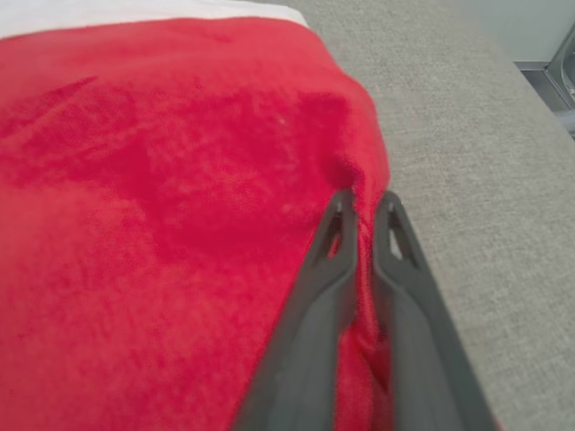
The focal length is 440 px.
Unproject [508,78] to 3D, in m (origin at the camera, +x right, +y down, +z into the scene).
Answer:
(0.120, -0.076, 0.214)

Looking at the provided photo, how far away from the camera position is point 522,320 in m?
0.139

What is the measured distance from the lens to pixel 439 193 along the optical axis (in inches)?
6.47

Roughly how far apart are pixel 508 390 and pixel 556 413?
0.016m

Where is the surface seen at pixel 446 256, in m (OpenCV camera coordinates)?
(0.057, 0.015, 0.149)

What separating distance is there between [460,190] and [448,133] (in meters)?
0.033

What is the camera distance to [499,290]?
0.145m

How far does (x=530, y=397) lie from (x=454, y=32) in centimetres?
19.7

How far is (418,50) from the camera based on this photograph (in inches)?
8.42

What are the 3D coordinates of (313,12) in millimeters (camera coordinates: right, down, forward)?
(13, -108, 221)

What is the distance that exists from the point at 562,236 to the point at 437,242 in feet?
0.186

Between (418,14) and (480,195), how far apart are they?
0.427ft

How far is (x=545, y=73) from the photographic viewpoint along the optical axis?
675mm

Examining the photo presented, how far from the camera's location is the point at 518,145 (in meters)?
0.186

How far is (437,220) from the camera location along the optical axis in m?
0.157

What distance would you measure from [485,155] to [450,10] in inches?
4.76

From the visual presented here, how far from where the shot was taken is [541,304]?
0.143 meters

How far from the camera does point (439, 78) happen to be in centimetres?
20.4
